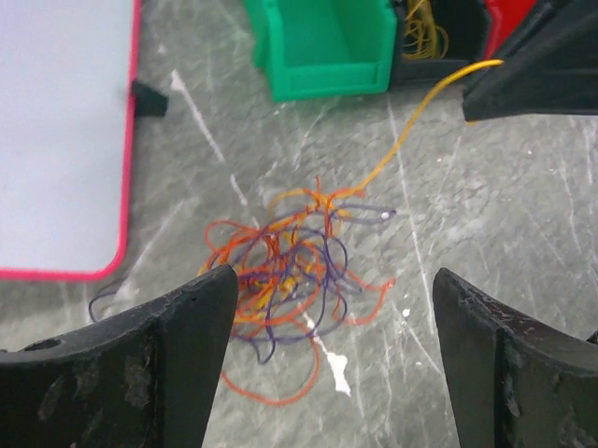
Best lateral move for the gripper to line up with the whiteboard seen at column 44, row 50: left.
Looking at the gripper, you'd find the green plastic bin seen at column 325, row 39 off to the left in this shot.
Which way the whiteboard seen at column 44, row 50 moves to reach the small black plastic bin seen at column 462, row 18, left or right in the image: right.
toward the small black plastic bin seen at column 462, row 18, the camera-relative depth direction for the whiteboard seen at column 44, row 50: farther
Distance to the camera of the green plastic bin seen at column 325, row 39, compared with the whiteboard seen at column 44, row 50: farther.
